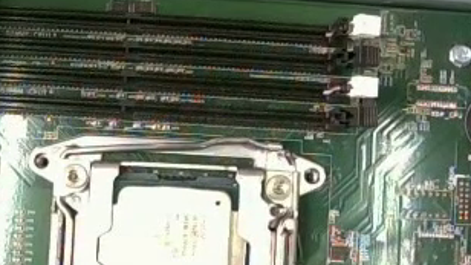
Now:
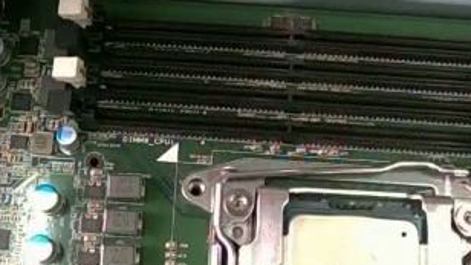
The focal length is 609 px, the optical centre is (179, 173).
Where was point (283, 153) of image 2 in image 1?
[120, 129]
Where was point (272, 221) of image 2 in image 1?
[104, 192]
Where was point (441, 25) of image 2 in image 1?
[270, 7]
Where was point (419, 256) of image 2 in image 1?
[231, 222]
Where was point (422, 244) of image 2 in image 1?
[234, 211]
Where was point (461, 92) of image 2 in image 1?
[283, 71]
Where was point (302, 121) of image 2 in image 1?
[136, 100]
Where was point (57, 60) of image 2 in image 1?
out of view
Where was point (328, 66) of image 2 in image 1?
[161, 48]
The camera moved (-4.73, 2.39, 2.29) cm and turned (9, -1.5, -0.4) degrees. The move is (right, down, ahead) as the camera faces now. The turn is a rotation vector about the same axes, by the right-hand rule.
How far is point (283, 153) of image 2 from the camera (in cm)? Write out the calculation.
In image 1: (120, 129)
Lens distortion: small
Corrected for the turn = (120, 129) rotated by (-9, 1.5, 0.4) degrees = (136, 225)
Shift in x = 136 - 283 = -147 px
Pixels from centre = 136 - 179 = -43 px
Depth = (focal length * move right - pixels from centre * move ahead) / shift = (609 * (-4.73) - (-43) * 2.29) / (-147) = (-2880.57 - (-98.47)) / (-147) = -2782.1 / (-147) = 18.9 cm
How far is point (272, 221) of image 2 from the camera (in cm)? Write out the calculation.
In image 1: (104, 192)
Lens distortion: small
Corrected for the turn = (104, 192) rotated by (-9, 1.5, 0.4) degrees = (119, 288)
Shift in x = 119 - 272 = -153 px
Pixels from centre = 119 - 179 = -60 px
Depth = (focal length * move right - pixels from centre * move ahead) / shift = (609 * (-4.73) - (-60) * 2.29) / (-153) = (-2880.57 - (-137.4)) / (-153) = -2743.17 / (-153) = 17.9 cm
